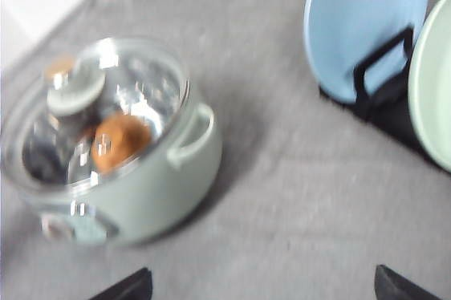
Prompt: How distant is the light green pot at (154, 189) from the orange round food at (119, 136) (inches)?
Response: About 3.9 inches.

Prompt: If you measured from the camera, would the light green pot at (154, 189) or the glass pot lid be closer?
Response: The light green pot.

